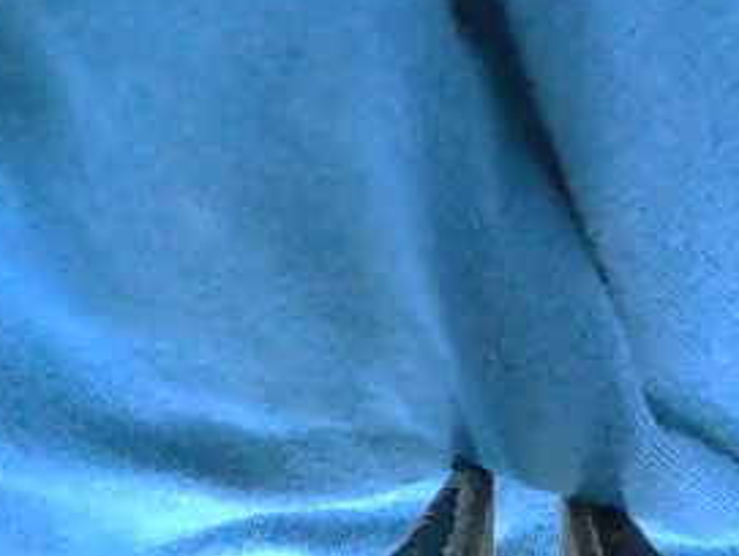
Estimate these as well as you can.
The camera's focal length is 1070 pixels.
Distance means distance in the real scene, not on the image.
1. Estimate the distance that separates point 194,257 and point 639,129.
It comes to 5.2 cm.
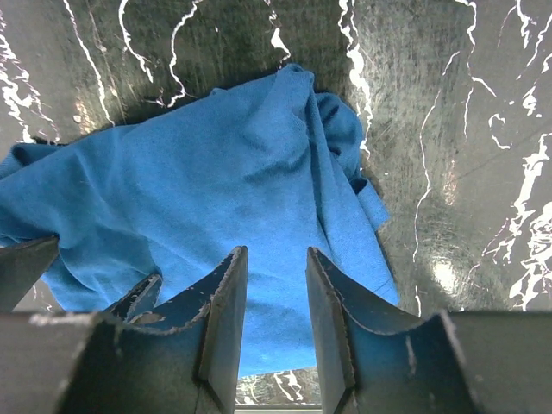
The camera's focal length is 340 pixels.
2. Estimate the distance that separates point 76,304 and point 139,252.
It comes to 7.9 cm.
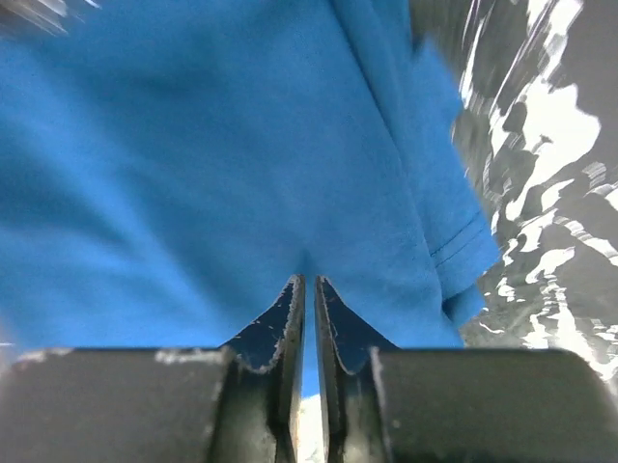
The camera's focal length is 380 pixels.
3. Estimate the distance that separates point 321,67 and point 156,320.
It comes to 14.0 cm.
